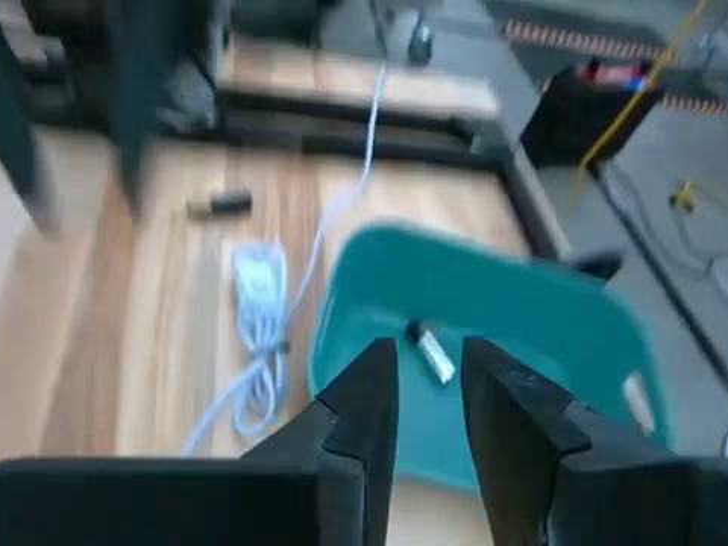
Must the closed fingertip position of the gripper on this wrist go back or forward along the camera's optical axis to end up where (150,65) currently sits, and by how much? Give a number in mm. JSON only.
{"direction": "forward", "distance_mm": 37}

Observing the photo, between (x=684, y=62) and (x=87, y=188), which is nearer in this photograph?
(x=87, y=188)

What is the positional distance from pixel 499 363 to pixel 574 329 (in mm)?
279

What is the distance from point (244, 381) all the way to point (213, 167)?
209mm

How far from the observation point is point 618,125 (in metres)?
2.04

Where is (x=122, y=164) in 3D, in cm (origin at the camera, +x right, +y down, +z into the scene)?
(-6.7, -3.0, 13.9)

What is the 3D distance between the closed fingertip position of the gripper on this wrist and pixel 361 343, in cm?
23.8

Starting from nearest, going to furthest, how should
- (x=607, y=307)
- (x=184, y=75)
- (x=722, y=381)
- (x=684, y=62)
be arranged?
(x=184, y=75) → (x=607, y=307) → (x=722, y=381) → (x=684, y=62)

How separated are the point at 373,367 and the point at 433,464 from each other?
0.24 metres

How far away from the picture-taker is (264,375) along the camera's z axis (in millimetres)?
299

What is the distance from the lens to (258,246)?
1.196 feet

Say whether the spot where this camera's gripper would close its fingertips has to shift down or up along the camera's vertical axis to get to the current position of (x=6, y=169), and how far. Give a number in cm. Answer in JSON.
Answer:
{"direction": "up", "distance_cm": 4.5}

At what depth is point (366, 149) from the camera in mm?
469

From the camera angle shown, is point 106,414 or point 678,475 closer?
point 678,475

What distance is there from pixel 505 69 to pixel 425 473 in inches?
108.23

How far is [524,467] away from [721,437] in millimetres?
1796

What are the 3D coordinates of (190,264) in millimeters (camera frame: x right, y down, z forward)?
(-125, -6, 358)

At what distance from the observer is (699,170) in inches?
97.23

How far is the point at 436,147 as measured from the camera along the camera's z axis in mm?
495

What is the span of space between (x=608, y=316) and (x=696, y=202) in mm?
2442

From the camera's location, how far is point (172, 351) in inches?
12.38

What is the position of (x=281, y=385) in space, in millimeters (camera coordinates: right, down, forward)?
(-51, 71, 309)

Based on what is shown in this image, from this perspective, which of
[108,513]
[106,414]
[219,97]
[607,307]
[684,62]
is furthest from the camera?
[684,62]

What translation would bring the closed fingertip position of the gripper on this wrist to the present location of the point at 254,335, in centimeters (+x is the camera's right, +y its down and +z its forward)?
(-8.4, 2.1, 20.5)

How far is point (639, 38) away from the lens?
340.9 cm

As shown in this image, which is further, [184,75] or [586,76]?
[586,76]

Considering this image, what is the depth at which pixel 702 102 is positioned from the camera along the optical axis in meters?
3.03
